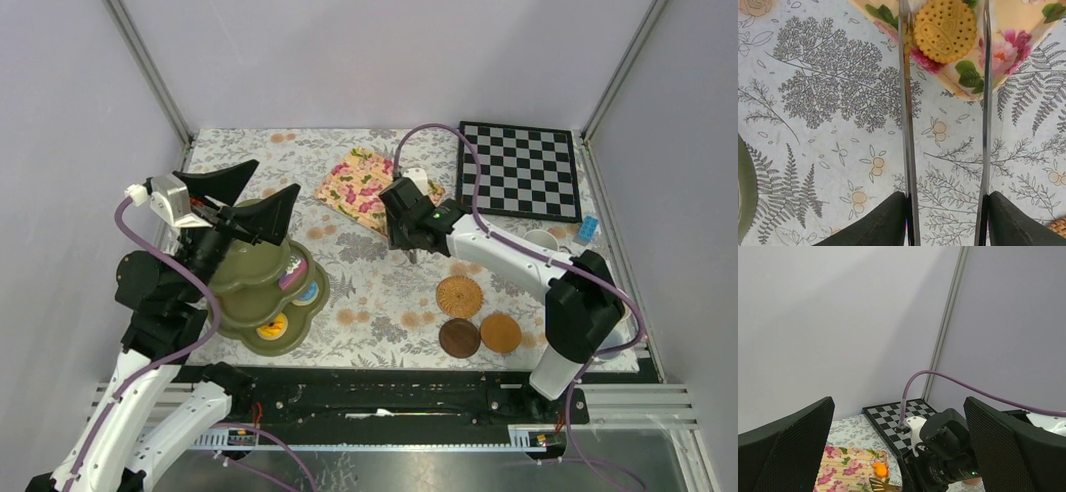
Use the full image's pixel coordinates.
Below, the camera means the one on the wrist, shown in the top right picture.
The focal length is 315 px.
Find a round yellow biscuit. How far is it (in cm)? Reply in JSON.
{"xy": [946, 29], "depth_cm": 23.6}
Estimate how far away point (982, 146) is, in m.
0.264
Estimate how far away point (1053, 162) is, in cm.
26.4
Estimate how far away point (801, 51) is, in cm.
25.7
